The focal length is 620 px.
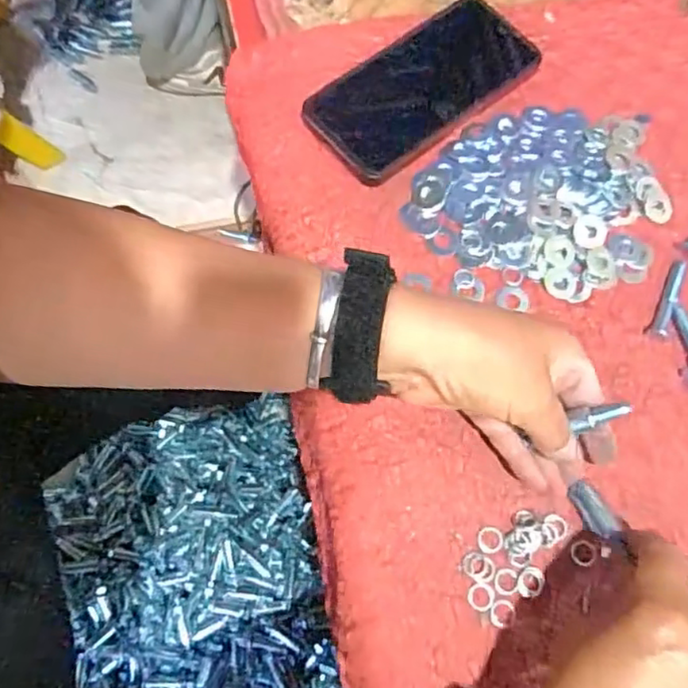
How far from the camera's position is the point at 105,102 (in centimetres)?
99.8

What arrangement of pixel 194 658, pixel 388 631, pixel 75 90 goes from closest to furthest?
pixel 388 631 → pixel 194 658 → pixel 75 90

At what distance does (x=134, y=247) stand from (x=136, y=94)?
820 millimetres

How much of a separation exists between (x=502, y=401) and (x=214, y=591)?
19.32 inches

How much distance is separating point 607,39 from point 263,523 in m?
0.572

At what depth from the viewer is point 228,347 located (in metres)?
0.294

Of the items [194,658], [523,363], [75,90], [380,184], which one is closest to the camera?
[523,363]

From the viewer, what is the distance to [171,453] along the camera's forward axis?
31.19 inches

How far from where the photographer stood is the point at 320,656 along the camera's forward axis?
26.52 inches

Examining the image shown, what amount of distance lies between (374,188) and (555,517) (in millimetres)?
236

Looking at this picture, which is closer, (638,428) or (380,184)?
(638,428)

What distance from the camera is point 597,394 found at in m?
0.326

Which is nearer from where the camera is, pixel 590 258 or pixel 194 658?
pixel 590 258

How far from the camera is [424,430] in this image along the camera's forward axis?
366 millimetres

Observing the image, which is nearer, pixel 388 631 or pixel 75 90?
pixel 388 631

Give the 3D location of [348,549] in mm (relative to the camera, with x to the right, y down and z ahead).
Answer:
(3, 117, 353)

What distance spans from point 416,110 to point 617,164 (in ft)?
0.472

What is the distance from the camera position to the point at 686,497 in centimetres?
36.5

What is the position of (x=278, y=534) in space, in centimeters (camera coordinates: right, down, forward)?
(-7.3, 21.4, 69.8)

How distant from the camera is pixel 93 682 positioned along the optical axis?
67.4 cm

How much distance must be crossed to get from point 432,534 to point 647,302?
205 millimetres

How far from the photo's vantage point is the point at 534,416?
29.0 centimetres

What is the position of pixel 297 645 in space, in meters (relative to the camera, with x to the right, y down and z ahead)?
(-0.049, 0.321, 0.662)
